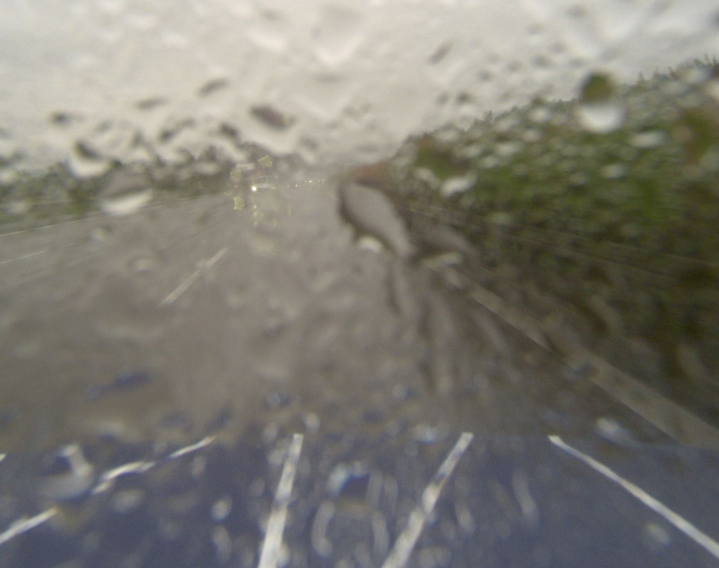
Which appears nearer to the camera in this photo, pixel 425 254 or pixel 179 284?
pixel 179 284

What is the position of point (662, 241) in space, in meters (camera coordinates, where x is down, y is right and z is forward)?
(-0.40, 2.51, 4.56)

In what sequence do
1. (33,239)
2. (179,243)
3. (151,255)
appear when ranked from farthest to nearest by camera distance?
(33,239) > (179,243) > (151,255)

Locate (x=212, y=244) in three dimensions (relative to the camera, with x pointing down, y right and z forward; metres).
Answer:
(-1.06, -3.93, 12.78)

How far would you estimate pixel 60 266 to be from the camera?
9.72 m

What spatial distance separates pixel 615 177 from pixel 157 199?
43530 millimetres

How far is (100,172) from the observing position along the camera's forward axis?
65.9 m

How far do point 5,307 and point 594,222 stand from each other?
24.4 feet

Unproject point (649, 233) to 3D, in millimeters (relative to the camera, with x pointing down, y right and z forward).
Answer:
(-480, 2440, 4624)

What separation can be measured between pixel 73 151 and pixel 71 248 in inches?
2468

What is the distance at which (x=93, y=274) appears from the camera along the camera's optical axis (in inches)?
351

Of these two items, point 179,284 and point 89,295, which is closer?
point 89,295

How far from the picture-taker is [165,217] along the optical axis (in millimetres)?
22390

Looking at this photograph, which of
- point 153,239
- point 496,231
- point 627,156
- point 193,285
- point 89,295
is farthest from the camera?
point 153,239

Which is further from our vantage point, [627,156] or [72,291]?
[72,291]

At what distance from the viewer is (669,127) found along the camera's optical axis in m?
4.66

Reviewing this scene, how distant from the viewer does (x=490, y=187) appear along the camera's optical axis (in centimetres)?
865

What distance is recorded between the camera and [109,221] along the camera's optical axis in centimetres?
2119

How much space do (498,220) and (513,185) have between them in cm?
116

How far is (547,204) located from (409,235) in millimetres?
6793

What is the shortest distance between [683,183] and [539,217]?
199 cm

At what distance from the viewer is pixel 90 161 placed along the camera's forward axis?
214 feet

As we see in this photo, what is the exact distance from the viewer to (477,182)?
8874 mm
